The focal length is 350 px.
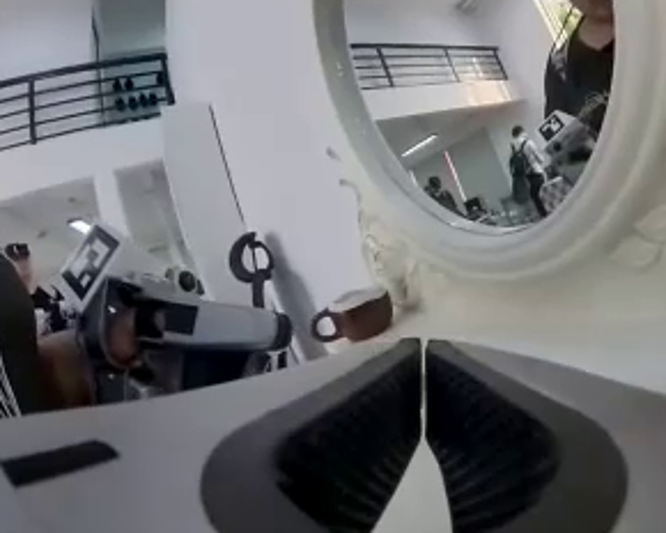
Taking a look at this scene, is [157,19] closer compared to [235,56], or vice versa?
[235,56]

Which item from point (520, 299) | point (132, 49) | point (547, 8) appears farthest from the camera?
point (132, 49)

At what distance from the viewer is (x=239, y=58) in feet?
3.555

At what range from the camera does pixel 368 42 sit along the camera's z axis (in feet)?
1.541

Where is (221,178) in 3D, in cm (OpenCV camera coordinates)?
(-56.4, -41.6, 170.7)

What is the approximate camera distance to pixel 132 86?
3.531m

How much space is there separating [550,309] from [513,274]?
54mm

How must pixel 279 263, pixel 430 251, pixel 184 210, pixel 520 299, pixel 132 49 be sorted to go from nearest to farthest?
pixel 520 299 → pixel 430 251 → pixel 279 263 → pixel 184 210 → pixel 132 49

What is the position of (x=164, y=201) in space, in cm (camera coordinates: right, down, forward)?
(-185.8, -63.7, 374.0)

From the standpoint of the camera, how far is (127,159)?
3527 millimetres

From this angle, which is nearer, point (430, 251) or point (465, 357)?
point (465, 357)

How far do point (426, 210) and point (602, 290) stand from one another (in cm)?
27.5

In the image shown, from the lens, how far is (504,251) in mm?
347

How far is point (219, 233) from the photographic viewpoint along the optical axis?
168.8 centimetres

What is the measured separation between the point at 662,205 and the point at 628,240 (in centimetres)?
4.5

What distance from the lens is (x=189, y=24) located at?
5.982ft

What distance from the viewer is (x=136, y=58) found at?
351.7cm

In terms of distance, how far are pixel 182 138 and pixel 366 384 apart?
184.9 centimetres

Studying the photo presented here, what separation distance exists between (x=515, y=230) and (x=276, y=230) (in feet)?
3.300

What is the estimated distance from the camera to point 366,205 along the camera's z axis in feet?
1.885

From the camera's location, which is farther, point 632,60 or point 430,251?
point 430,251

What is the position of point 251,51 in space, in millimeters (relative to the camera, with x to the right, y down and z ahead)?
(-285, -642, 957)

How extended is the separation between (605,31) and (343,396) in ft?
1.066
